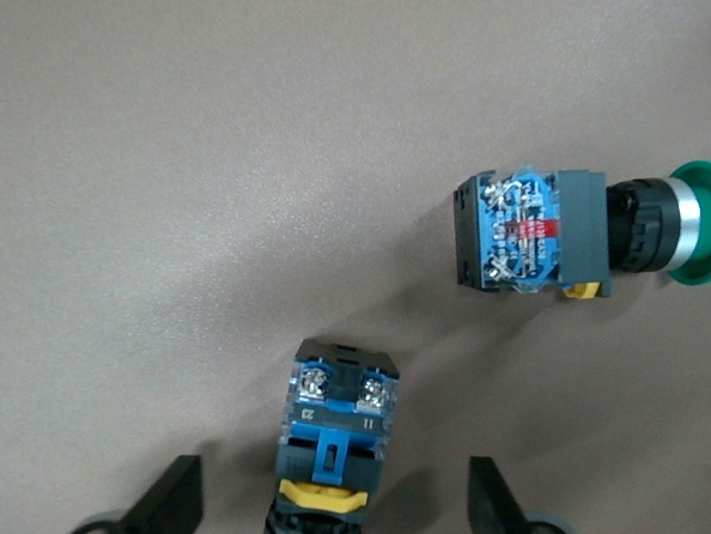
Which way should I jog the tool to line it up with the green button located at (552,228), left or right?
A. left
B. right
Answer:
B. right
the depth at the red button located at (333,420)?
A. 64 millimetres
B. 477 millimetres
C. 125 millimetres
D. 245 millimetres
Answer:
C. 125 millimetres
